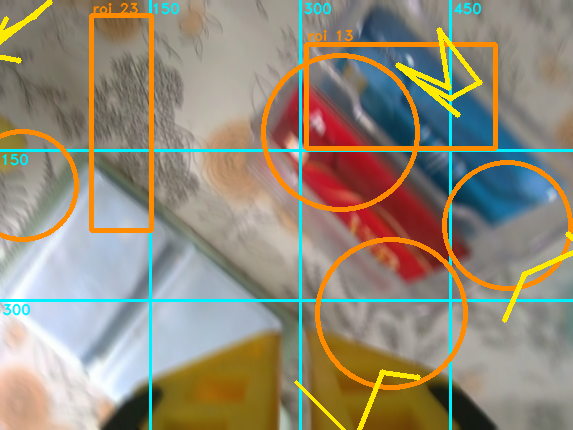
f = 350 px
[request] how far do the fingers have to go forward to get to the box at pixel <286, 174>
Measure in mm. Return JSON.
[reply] {"answer_mm": 85}
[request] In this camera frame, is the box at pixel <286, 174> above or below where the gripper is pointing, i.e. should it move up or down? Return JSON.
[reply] {"answer": "up"}
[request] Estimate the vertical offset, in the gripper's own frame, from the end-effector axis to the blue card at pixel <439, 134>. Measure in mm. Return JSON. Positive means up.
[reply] {"up_mm": 45}
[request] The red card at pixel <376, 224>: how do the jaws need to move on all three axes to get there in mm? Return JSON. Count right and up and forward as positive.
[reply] {"right_mm": 36, "up_mm": 7, "forward_mm": 60}
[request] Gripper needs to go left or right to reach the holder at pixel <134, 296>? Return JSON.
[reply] {"answer": "left"}
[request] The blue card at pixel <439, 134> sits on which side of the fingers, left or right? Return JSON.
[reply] {"answer": "right"}
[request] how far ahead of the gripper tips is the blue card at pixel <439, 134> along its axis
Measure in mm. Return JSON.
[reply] {"answer_mm": 56}
